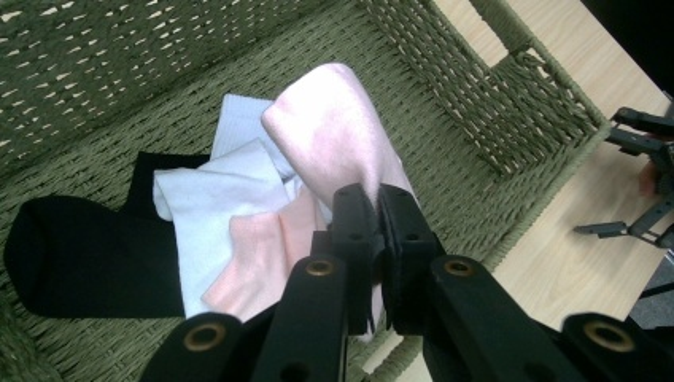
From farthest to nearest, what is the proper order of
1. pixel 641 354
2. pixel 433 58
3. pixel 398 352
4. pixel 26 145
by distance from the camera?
pixel 433 58 > pixel 26 145 > pixel 398 352 > pixel 641 354

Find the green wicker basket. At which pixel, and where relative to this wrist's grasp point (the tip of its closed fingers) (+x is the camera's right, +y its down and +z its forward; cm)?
(491, 96), offset (12.3, -8.9, 18.1)

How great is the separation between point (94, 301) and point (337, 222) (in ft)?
0.734

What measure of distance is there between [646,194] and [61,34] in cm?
51.4

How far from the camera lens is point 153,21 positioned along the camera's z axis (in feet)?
0.738

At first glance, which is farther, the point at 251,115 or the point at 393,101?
the point at 393,101

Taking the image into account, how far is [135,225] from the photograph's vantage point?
0.227 m

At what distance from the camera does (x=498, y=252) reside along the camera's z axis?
0.189 meters

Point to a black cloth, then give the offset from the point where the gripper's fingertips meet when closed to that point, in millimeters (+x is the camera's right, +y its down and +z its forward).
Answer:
(78, 255), offset (-181, 35, 114)

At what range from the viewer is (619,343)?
5.4 cm

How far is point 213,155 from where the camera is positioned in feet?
0.876

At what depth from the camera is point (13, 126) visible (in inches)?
8.71

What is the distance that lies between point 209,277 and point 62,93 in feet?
0.505

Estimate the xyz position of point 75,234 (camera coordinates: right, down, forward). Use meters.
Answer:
(-0.174, 0.029, 0.227)

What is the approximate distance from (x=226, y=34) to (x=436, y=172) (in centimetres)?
22.0

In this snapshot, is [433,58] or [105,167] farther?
[433,58]

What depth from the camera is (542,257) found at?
13.31 inches

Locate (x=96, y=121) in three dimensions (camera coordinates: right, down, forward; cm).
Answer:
(-18.5, -5.3, 26.3)

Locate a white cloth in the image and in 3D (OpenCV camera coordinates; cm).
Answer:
(215, 198), at (-8.4, 0.5, 23.8)

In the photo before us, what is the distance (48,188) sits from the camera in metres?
0.245

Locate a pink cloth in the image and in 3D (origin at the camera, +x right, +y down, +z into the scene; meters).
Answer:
(337, 126), at (0.000, -0.024, 0.130)
